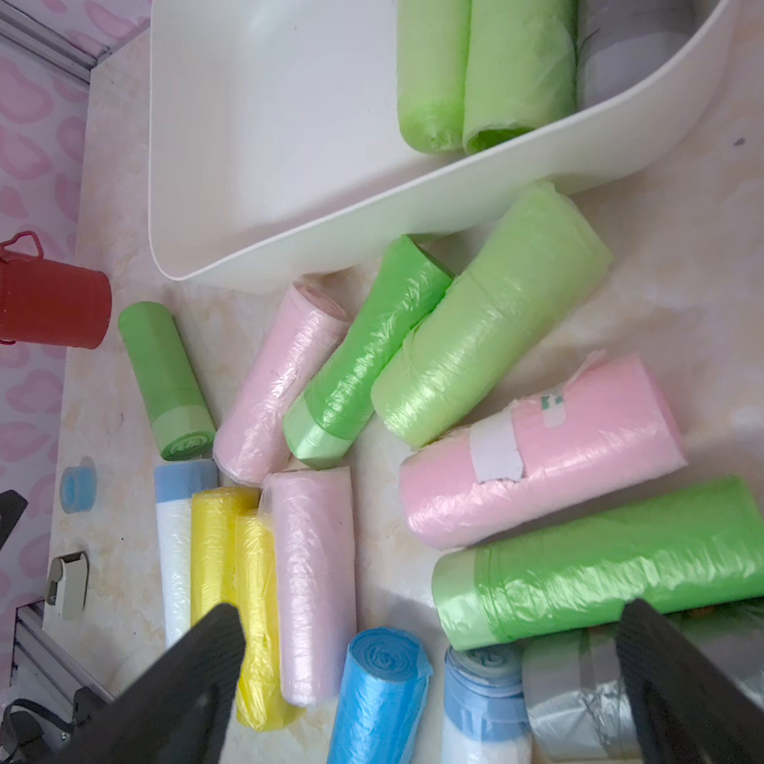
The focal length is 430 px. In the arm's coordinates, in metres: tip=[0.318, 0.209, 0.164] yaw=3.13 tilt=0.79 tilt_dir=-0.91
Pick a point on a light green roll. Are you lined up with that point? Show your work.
Light green roll: pixel (523, 33)
Spot straight below the gripper: (562, 535)
Offset right in the image: about -0.003 m
Offset up in the image: about 0.212 m
Image right, in the arm's axes = (cos(yaw), sin(yaw)) = (cos(3.13), sin(3.13)) = (-1.000, 0.012)
Image up, in the arm's axes = (-sin(yaw), cos(yaw)) = (-0.012, -1.000)
Move = offset right * image right + offset up * image up = -0.003 * (-1.000, 0.012) + 0.212 * (-0.012, -1.000) = (0.000, -0.212) m
New position = tip + move = (0.318, 0.209) + (0.000, -0.212) = (0.318, -0.003) m
Length of the move = sqrt(0.000^2 + (-0.212)^2) = 0.212 m
Lined up (within 0.02 m)? 0.212 >= 0.02, so no
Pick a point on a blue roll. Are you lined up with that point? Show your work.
Blue roll: pixel (386, 672)
Spot straight below the gripper: (562, 535)
Offset right in the image: about -0.102 m
Offset up in the image: about -0.083 m
Image right, in the arm's axes = (cos(yaw), sin(yaw)) = (cos(3.13), sin(3.13)) = (-1.000, 0.012)
Image up, in the arm's axes = (-sin(yaw), cos(yaw)) = (-0.012, -1.000)
Move = offset right * image right + offset up * image up = -0.102 * (-1.000, 0.012) + (-0.083) * (-0.012, -1.000) = (0.103, 0.082) m
New position = tip + move = (0.318, 0.209) + (0.103, 0.082) = (0.421, 0.291) m
Length of the move = sqrt(0.103^2 + 0.082^2) = 0.132 m
Lined up (within 0.02 m)? 0.132 >= 0.02, so no
